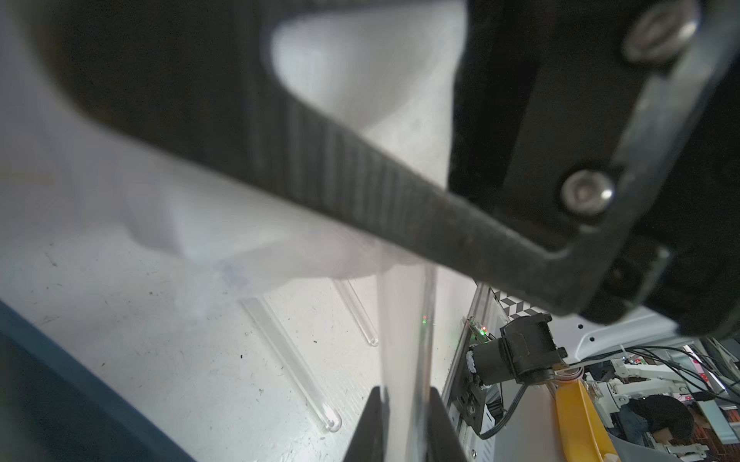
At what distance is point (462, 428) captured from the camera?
0.358m

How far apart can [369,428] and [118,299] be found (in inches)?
7.30

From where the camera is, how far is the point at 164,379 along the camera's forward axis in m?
0.160

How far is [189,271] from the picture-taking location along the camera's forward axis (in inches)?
7.62

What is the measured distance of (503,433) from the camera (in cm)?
43.5

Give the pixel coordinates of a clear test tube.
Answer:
(404, 340)

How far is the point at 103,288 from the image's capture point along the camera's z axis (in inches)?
6.17

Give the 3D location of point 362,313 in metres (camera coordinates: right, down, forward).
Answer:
(-0.031, 0.079, 0.314)

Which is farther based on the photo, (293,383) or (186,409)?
(293,383)

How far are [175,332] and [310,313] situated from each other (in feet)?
0.355

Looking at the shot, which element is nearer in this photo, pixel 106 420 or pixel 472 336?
pixel 106 420

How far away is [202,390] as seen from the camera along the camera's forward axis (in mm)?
171

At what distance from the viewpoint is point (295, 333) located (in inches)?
9.36

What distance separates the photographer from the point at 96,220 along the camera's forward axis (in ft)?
0.546

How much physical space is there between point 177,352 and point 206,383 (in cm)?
2.7

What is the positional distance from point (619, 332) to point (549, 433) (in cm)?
39.7

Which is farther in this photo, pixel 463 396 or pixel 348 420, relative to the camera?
pixel 463 396

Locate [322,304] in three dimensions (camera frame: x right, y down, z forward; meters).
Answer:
(-0.070, 0.060, 0.275)
